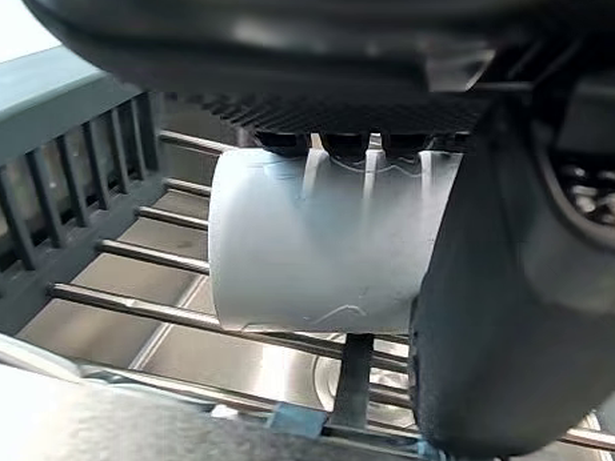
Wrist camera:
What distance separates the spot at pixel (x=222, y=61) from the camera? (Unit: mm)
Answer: The spot at pixel (x=222, y=61) has a depth from the camera of 52 millimeters.
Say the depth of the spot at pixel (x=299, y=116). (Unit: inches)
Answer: The spot at pixel (x=299, y=116) sits 2.7 inches from the camera.
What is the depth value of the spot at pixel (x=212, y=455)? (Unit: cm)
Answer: Relative to the camera, the spot at pixel (x=212, y=455) sits at a depth of 6.3 centimeters.
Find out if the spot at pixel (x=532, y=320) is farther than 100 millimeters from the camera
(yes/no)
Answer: No.
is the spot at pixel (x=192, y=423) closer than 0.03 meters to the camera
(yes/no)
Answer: No.
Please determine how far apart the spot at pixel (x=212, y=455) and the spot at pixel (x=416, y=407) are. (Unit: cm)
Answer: The vector from the spot at pixel (x=212, y=455) to the spot at pixel (x=416, y=407) has a length of 4.5 centimeters.
